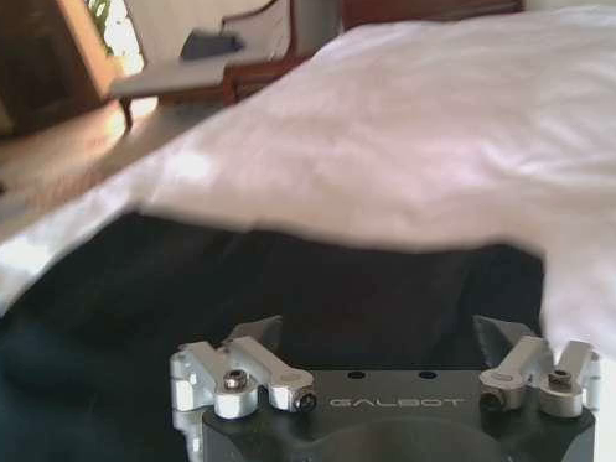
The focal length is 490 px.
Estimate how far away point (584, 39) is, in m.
1.00
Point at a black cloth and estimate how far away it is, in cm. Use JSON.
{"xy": [203, 43], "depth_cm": 364.3}
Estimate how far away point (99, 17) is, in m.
4.76
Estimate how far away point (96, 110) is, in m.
4.62
